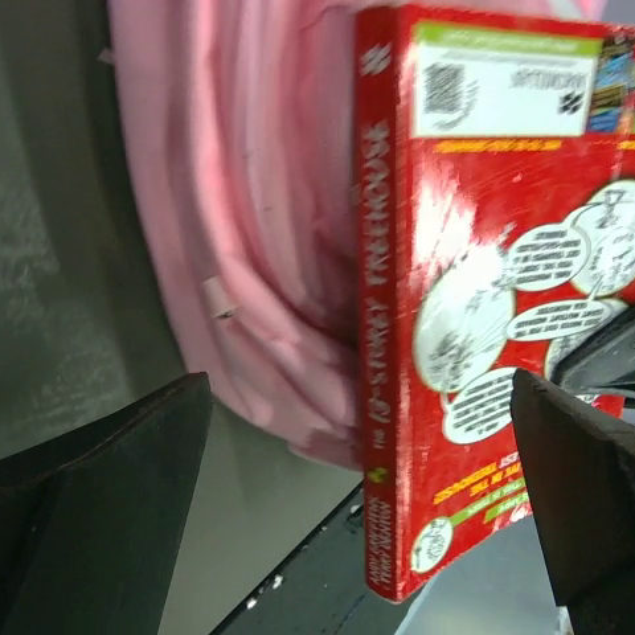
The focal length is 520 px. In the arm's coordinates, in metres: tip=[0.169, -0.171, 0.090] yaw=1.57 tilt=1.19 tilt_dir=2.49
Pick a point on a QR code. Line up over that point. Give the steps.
QR code: pixel (443, 78)
Spot straight below the gripper: (282, 376)
Gap right in the picture: about -0.001 m
Gap up in the picture: about 0.080 m
Picture right, in the arm's axes = (cos(yaw), sin(yaw)) = (cos(1.57), sin(1.57)) = (0.001, 1.000)
Picture up, in the arm's axes = (-sin(yaw), cos(yaw)) = (-1.000, 0.001)
Move = gap right * picture right + gap up * picture up = -0.001 * (0.001, 1.000) + 0.080 * (-1.000, 0.001) = (-0.080, -0.001) m
Target = tip + move = (0.169, -0.171) + (-0.080, -0.001) = (0.089, -0.172) m
Length of the move = sqrt((-0.080)^2 + (-0.001)^2) = 0.080 m
Lined up before moving (within 0.02 m)? 0.080 >= 0.02, so no
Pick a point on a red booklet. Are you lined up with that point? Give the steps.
Red booklet: pixel (531, 148)
Spot straight below the gripper: (282, 376)
Gap right in the picture: about 0.035 m
Gap up in the picture: about 0.069 m
Picture right, in the arm's axes = (cos(yaw), sin(yaw)) = (cos(1.57), sin(1.57)) = (0.001, 1.000)
Picture up, in the arm's axes = (-sin(yaw), cos(yaw)) = (-1.000, 0.001)
Move = gap right * picture right + gap up * picture up = 0.035 * (0.001, 1.000) + 0.069 * (-1.000, 0.001) = (-0.069, 0.035) m
Target = tip + move = (0.169, -0.171) + (-0.069, 0.035) = (0.100, -0.136) m
Length of the move = sqrt((-0.069)^2 + 0.035^2) = 0.077 m
Lined up (within 0.02 m)? 0.077 >= 0.02, so no
